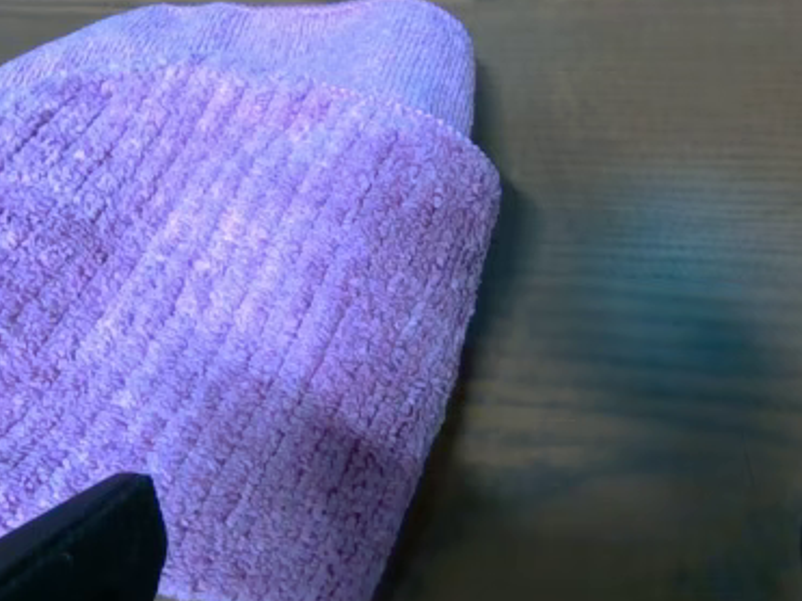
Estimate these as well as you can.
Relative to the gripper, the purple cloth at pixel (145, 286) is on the left.
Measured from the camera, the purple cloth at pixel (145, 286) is 162 millimeters away.
